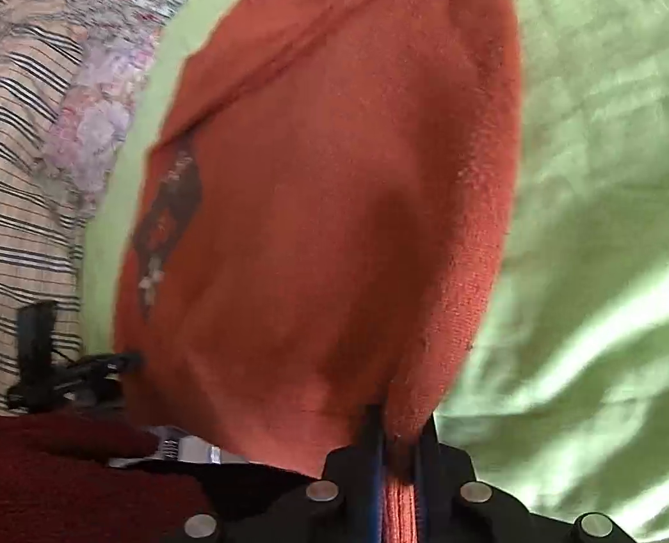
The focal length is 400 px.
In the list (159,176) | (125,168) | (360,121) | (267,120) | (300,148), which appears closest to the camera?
(360,121)

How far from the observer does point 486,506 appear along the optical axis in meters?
0.063

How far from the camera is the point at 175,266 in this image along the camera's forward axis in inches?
12.77

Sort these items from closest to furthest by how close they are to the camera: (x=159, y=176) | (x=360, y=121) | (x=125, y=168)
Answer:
1. (x=360, y=121)
2. (x=159, y=176)
3. (x=125, y=168)

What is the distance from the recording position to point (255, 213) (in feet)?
0.826

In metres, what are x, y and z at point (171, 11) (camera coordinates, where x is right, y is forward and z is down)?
(-0.374, 0.664, -0.565)

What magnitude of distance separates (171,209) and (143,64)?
623mm

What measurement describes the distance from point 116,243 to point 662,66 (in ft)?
2.320

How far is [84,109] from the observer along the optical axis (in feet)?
2.311

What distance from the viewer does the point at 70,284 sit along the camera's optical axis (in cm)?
66.6

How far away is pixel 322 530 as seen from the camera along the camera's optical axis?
2.57 inches

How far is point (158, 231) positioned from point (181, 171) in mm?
64

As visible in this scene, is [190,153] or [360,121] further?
[190,153]

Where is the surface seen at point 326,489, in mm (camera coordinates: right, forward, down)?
(-3, 74, 45)

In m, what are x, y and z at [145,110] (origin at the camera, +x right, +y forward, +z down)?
(-0.395, 0.695, -0.334)

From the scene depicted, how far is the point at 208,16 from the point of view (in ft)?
1.843

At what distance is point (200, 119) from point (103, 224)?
1.514 ft

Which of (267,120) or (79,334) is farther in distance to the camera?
(79,334)

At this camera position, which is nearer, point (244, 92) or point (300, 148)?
point (300, 148)

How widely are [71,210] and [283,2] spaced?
2.309 ft

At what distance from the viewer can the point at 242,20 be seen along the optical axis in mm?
382

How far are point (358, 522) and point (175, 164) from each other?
40.1 cm

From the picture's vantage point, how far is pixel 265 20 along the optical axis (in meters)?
0.340
